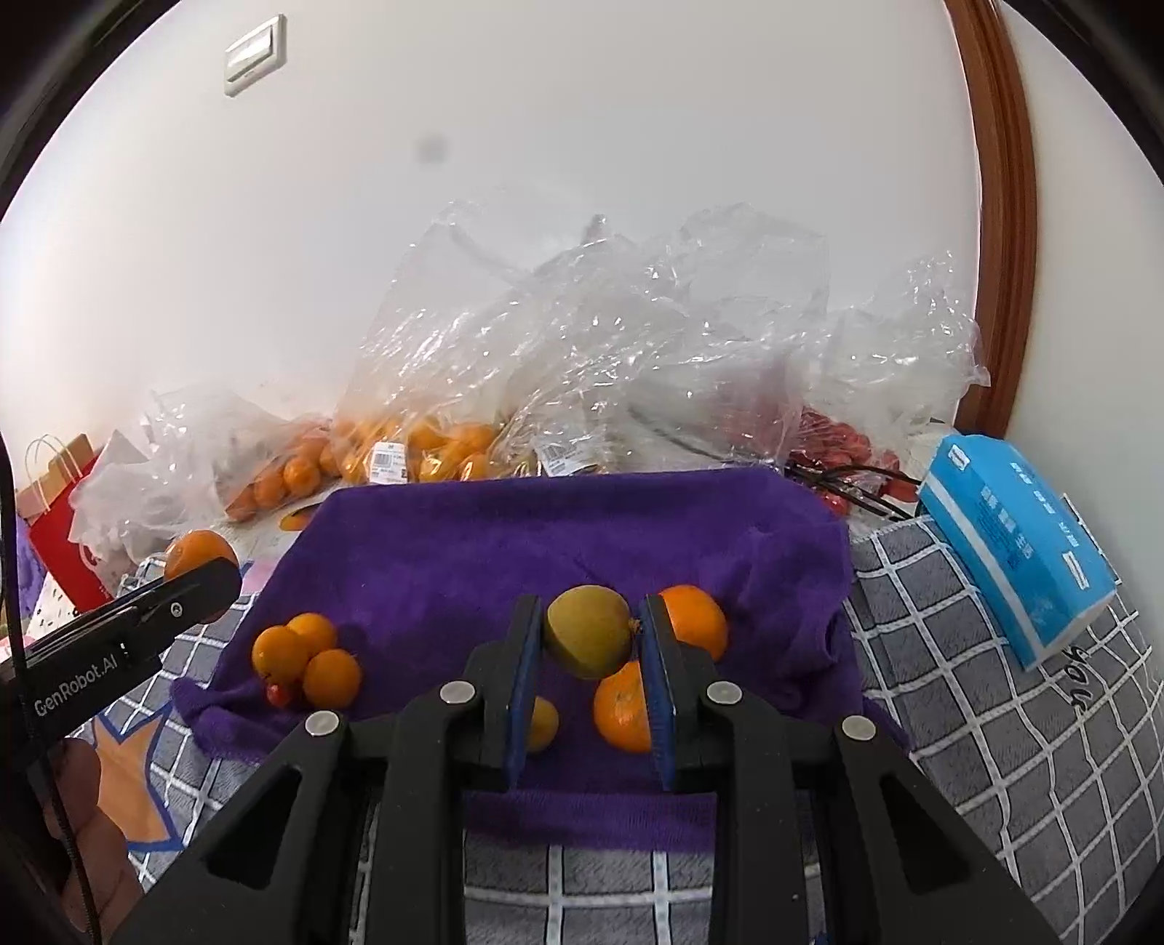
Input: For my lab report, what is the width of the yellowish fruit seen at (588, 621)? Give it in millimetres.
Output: roughly 22 mm
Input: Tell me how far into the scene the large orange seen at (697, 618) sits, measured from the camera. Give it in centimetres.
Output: 19.0 cm from the camera.
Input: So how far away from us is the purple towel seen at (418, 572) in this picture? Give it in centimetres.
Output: Approximately 28.1 cm.
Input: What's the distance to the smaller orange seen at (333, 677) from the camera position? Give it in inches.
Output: It's about 7.5 in away.
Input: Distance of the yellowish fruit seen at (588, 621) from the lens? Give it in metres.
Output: About 0.107 m.
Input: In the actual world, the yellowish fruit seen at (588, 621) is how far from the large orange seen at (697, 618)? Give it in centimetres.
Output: 9.8 cm
